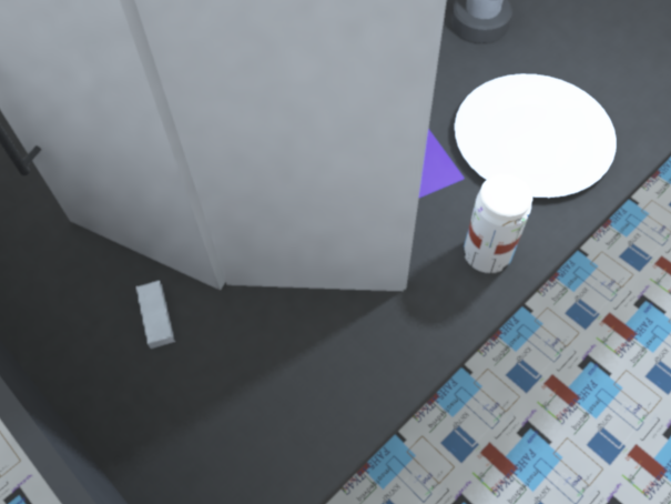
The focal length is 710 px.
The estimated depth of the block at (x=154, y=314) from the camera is 87.4 centimeters.
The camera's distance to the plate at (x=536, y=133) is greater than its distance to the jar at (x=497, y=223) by 21.2 centimeters.
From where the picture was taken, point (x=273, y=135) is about 65.1 centimeters away.
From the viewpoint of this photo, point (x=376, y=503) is 162.7 centimeters away.
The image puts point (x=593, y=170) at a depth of 97.6 centimeters.
